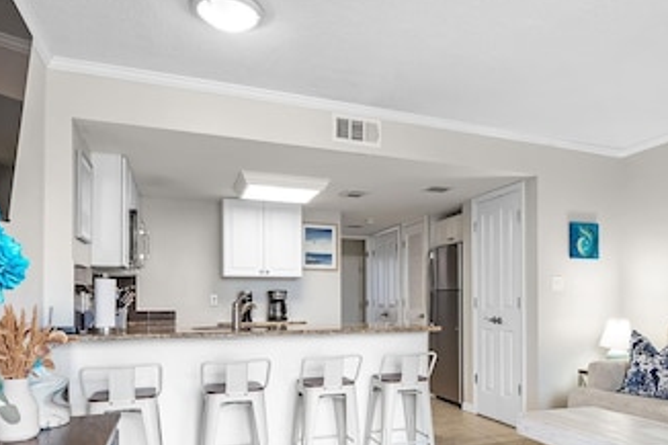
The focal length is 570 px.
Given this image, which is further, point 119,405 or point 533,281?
point 533,281

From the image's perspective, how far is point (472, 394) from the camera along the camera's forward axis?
18.1ft

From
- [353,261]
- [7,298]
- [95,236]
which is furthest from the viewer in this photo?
[353,261]

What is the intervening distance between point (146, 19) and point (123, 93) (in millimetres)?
715

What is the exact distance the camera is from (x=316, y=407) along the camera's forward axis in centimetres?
372

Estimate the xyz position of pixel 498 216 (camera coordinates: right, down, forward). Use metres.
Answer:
(1.54, -0.05, 5.14)

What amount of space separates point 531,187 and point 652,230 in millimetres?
1073

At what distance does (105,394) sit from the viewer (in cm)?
334

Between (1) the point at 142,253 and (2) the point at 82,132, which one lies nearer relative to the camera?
(2) the point at 82,132

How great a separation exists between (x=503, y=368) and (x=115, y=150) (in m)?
3.54

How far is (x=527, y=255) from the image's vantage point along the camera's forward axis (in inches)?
183

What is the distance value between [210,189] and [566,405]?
3651 mm

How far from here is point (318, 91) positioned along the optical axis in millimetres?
3728

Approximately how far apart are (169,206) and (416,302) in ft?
10.0

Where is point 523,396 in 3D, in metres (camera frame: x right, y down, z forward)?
(1.60, 1.47, 4.56)

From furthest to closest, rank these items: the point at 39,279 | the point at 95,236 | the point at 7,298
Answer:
1. the point at 95,236
2. the point at 39,279
3. the point at 7,298

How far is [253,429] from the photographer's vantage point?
369cm

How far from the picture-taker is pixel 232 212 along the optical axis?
5.90 meters

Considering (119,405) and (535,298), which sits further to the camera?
(535,298)

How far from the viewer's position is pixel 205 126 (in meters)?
3.65

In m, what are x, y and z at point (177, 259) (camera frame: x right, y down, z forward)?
(-1.57, 0.40, 6.21)

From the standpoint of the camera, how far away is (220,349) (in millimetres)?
3737

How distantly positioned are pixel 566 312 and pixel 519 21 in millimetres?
2666
